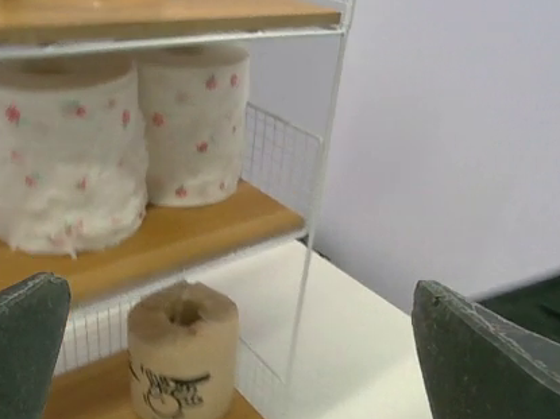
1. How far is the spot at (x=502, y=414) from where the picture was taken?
9.8 cm or so.
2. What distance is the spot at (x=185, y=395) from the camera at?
52.8 cm or so.
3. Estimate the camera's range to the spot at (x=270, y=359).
About 68.9 cm.
